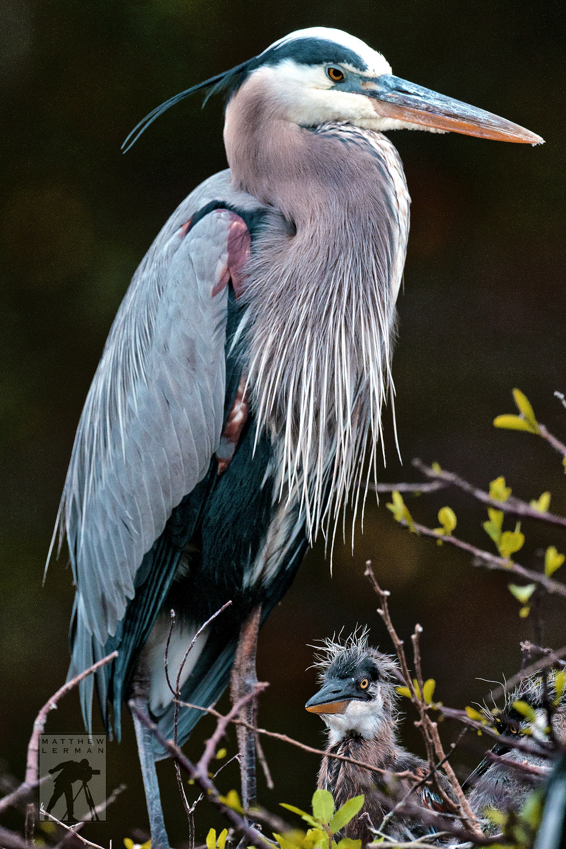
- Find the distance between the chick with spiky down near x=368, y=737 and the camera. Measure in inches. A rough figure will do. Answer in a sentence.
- The distance between the lens and the chick with spiky down near x=368, y=737 is 44 in.
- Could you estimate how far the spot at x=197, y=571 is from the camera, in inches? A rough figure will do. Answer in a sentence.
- The spot at x=197, y=571 lies at roughly 46 in from the camera.
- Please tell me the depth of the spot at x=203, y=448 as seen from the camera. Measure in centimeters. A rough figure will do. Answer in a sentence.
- The estimated depth of the spot at x=203, y=448 from the camera is 109 cm.
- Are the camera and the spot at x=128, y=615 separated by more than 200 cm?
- no
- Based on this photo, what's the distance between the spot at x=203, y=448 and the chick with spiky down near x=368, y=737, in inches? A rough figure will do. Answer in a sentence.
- Measured in 3D, the distance from the spot at x=203, y=448 to the chick with spiky down near x=368, y=737 is 10 in.
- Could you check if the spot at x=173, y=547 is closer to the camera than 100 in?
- yes
